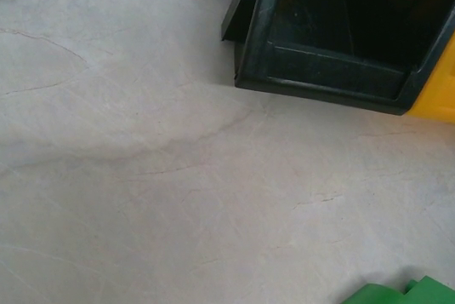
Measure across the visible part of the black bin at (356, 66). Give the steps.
Real size ~ 12.3 cm
Edges: (235, 54), (440, 54)
Size in pixels = 440 - 235 = 205 px
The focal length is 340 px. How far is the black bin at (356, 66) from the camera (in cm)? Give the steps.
Distance = focal length * real size / size in pixels = 340 * 12.3 / 205 = 20.4 cm
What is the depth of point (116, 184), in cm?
18.5
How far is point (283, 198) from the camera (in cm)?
20.9
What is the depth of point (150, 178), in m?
0.191
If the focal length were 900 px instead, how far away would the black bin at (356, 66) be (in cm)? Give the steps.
Distance = focal length * real size / size in pixels = 900 * 12.3 / 205 = 54.0 cm
